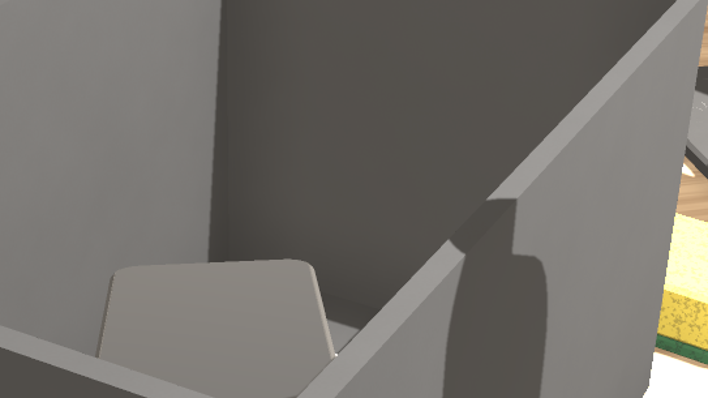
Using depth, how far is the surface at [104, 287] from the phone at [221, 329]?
Approximately 5.1 inches.
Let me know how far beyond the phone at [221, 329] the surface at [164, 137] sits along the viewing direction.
Approximately 5.2 inches.
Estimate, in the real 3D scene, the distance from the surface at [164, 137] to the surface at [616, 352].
Approximately 7.7 inches.
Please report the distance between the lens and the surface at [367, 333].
Approximately 13.3 inches.
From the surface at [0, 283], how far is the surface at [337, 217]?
Approximately 6.4 inches.
